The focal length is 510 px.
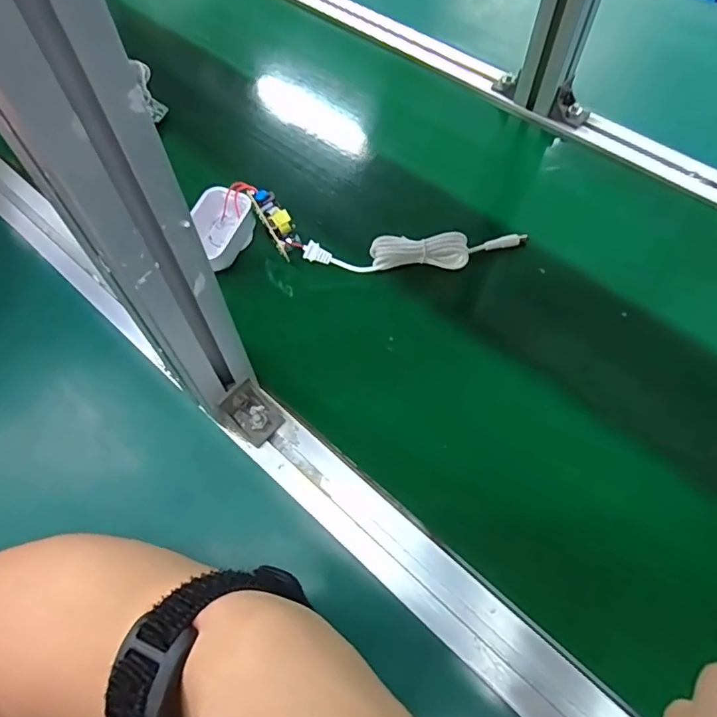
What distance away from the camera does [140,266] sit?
218 mm

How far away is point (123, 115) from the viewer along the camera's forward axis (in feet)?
0.568

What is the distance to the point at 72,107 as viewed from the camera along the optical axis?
161 mm

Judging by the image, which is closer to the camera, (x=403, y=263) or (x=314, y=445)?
(x=314, y=445)

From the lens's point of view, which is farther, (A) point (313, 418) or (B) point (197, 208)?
(B) point (197, 208)

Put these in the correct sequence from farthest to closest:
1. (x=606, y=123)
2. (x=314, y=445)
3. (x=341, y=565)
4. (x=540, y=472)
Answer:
(x=606, y=123) > (x=540, y=472) > (x=314, y=445) > (x=341, y=565)

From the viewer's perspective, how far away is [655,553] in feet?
1.175

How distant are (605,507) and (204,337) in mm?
313

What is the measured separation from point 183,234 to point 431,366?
240 millimetres

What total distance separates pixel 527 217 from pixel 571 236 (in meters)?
0.075

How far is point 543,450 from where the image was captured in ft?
1.340

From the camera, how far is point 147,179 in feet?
0.644

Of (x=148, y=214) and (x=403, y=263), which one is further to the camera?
(x=403, y=263)

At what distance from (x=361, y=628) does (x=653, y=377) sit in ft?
1.158

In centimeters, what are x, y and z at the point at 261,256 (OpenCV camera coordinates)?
(-8.5, -8.9, 44.9)

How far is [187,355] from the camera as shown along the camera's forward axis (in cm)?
28.8

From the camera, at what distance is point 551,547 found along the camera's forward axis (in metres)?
0.389

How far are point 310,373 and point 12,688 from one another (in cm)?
23.8

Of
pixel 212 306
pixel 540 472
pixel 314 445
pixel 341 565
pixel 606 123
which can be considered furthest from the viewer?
pixel 606 123

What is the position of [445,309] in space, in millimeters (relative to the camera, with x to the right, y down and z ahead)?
(74, -42, 435)

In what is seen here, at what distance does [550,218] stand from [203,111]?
17.42 inches

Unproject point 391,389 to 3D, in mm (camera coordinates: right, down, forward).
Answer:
(26, 24, 408)

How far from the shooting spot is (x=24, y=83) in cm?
14.6
